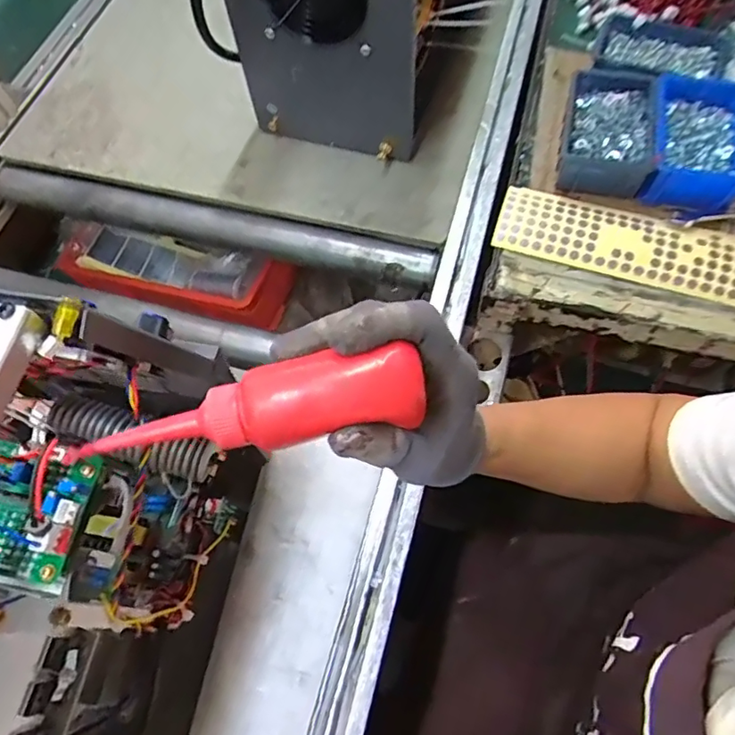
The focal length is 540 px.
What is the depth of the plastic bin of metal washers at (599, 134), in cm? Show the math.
Edge pixels: (604, 70), (604, 196)
True size ≈ 14.4 cm
Size in the image = 196 - 70 = 126 px
Distance from the camera = focal length · true size / size in the image = 540 · 14.4 / 126 = 61.7 cm
